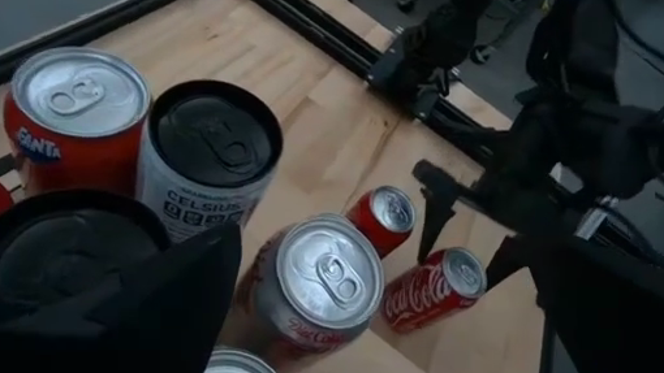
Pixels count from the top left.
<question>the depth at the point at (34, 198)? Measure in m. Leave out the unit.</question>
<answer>0.134</answer>
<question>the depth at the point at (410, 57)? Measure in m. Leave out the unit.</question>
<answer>0.662</answer>
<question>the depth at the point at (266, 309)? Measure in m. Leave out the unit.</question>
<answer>0.188</answer>
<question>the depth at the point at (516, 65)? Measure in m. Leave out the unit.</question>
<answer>2.837</answer>
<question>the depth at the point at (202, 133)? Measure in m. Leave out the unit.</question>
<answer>0.169</answer>
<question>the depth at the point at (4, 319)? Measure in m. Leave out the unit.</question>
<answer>0.116</answer>
